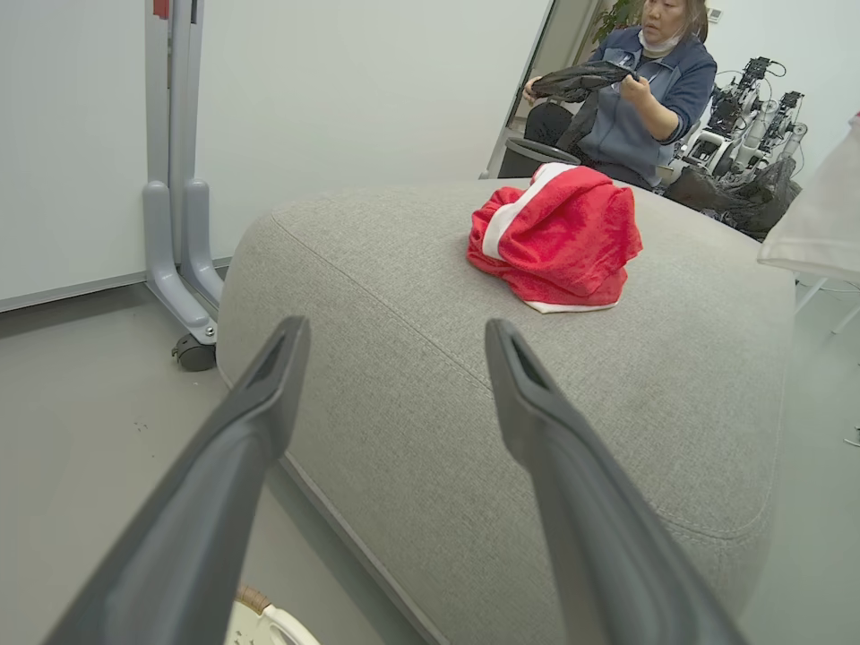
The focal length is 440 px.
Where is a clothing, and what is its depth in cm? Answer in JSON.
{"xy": [621, 141], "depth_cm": 160.1}
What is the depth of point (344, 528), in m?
0.422
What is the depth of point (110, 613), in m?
0.049
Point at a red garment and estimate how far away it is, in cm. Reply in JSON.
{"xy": [553, 240], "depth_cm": 37.5}
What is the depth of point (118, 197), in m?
0.646
